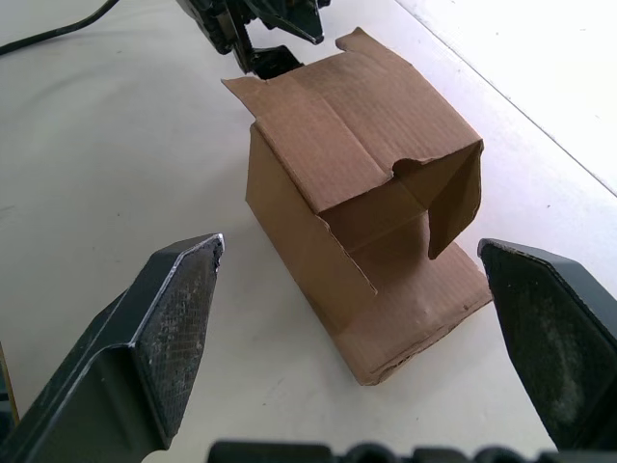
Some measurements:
Please estimate how far the spot at pixel (174, 425) lies from the spot at pixel (544, 258). [centimeters] Answer: A string stretched from the spot at pixel (174, 425) to the spot at pixel (544, 258) would measure 8.0 cm.
Guess how far the spot at pixel (116, 212) is from the lens. [centimeters] Answer: From the viewpoint of this photo, the spot at pixel (116, 212) is 22.5 cm away.
Depth check: is the spot at pixel (544, 258) in front of the spot at pixel (416, 83) from the camera's point of view? Answer: yep
The spot at pixel (288, 281) closer than 50 cm to the lens? Answer: yep
